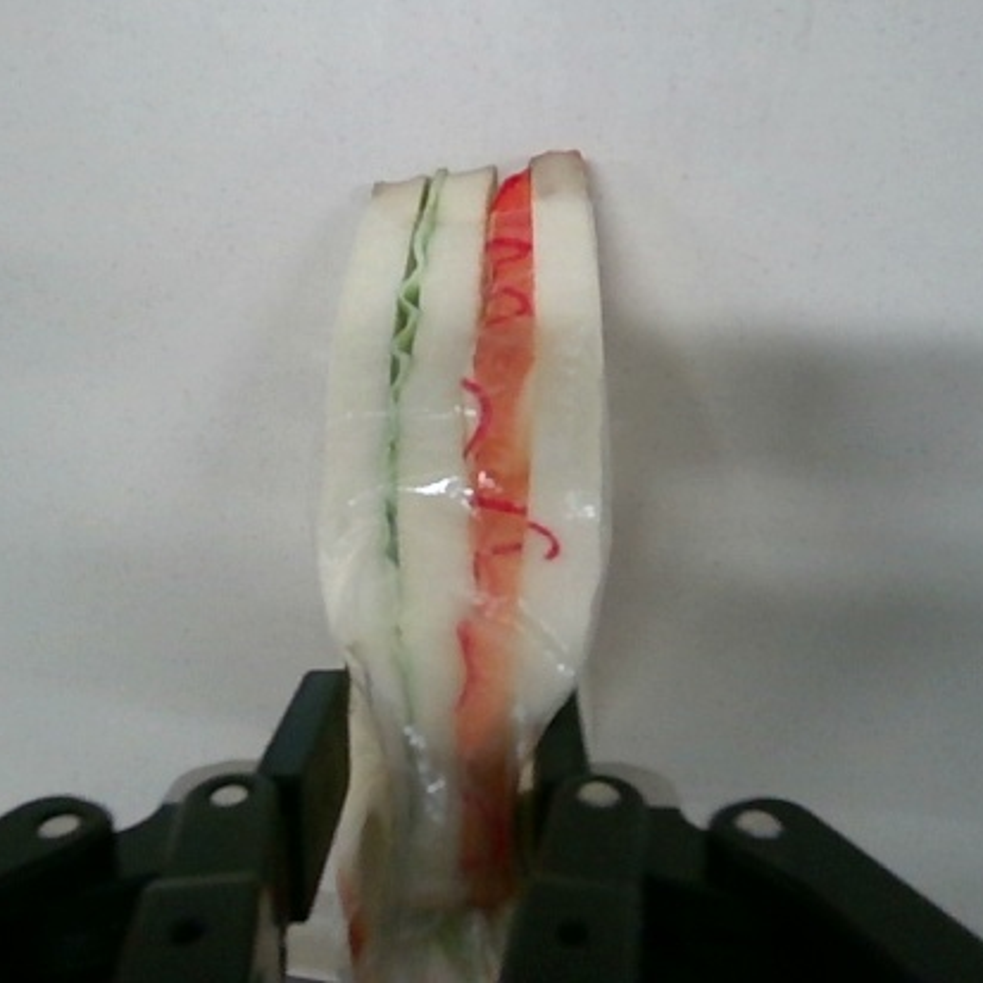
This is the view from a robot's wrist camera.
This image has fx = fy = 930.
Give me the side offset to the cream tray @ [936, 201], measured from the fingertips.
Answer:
10 cm right
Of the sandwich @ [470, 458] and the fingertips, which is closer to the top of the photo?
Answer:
the sandwich @ [470, 458]
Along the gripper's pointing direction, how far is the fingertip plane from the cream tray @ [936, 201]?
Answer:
about 4 cm
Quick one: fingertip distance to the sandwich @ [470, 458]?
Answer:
about 5 cm
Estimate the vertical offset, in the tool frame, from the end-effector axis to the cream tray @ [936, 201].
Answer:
9 cm up
